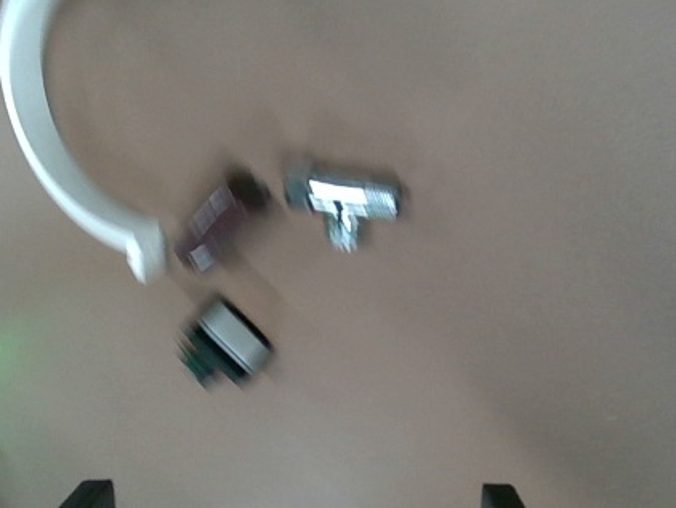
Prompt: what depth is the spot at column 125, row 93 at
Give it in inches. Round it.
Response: 14

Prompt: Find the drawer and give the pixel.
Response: Drawer not found

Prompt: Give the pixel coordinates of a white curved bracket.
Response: column 24, row 82

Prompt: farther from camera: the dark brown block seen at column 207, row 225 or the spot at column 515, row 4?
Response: dark brown block seen at column 207, row 225

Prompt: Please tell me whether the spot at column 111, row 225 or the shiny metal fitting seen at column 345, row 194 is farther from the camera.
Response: spot at column 111, row 225

